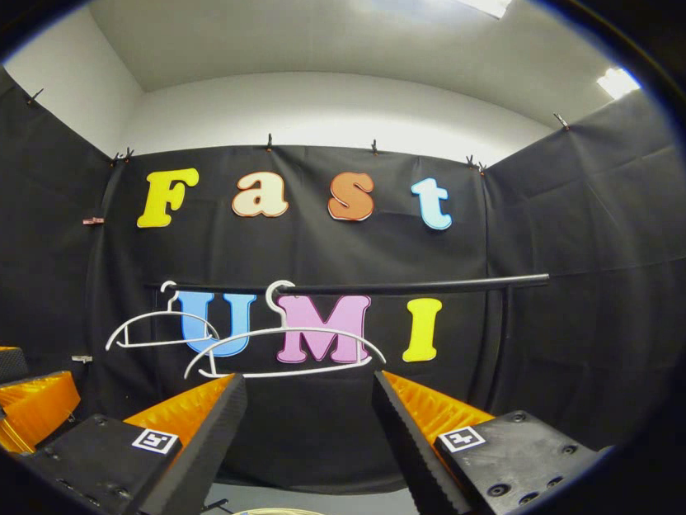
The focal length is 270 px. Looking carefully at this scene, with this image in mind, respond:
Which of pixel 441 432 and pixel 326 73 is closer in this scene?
pixel 441 432

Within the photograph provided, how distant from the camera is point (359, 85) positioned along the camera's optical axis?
1.596 metres

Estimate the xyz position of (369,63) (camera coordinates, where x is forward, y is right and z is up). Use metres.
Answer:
(1.540, 0.281, 1.712)

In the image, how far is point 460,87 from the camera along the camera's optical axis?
5.588 feet

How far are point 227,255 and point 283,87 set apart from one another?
5.088 ft

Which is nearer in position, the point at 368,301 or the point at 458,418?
the point at 458,418

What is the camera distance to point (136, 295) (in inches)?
32.75

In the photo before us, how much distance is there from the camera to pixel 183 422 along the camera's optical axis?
0.270 ft

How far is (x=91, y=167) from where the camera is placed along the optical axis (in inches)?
30.84

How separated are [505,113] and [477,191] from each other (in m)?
1.584

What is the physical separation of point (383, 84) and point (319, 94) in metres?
0.531

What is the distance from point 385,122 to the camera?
5.002ft

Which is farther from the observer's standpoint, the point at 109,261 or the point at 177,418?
the point at 109,261

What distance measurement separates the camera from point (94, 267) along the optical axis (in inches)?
30.15

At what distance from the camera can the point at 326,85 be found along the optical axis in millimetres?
1581

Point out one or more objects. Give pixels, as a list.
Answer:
- hangers [285, 349]

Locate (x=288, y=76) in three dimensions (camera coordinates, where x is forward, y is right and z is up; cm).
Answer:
(158.6, -36.5, 161.3)

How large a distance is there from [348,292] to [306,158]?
35.42 inches
